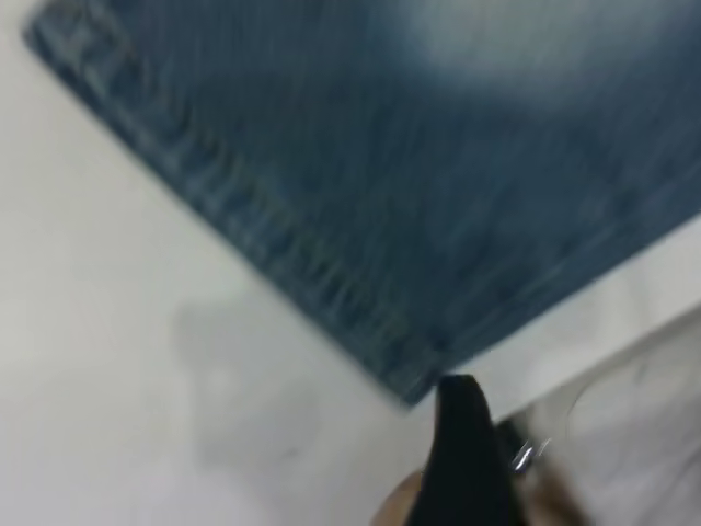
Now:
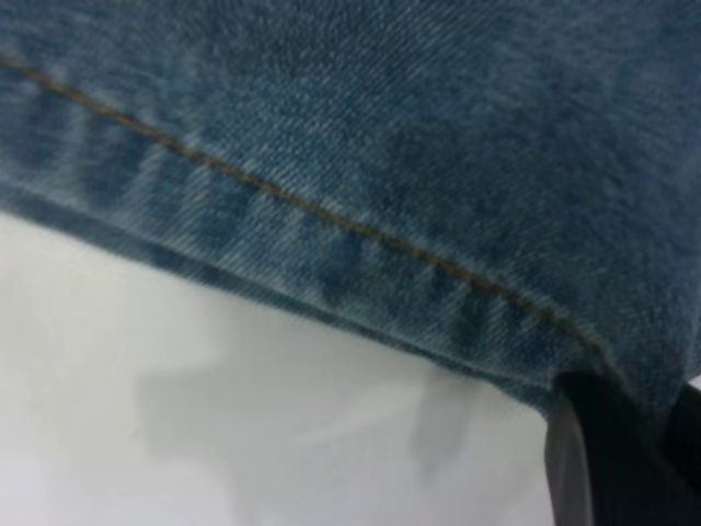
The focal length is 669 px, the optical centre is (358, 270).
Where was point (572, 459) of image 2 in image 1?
on the gripper
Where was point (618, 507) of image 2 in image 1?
on the gripper
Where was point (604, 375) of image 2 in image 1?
moved
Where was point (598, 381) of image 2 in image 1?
on the gripper
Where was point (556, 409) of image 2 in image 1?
on the gripper
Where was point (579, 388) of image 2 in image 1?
on the gripper
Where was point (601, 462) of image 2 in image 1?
on the gripper
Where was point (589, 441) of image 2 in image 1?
on the gripper
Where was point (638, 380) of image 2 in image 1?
moved
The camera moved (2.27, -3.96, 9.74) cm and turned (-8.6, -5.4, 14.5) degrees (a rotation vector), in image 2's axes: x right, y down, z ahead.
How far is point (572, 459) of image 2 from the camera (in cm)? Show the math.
Same point in image 1: it moves with the camera, so can't triangulate
Estimated depth ≈ 11.0 cm
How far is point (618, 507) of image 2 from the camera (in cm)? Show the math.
Same point in image 1: it moves with the camera, so can't triangulate
Estimated depth ≈ 8.4 cm
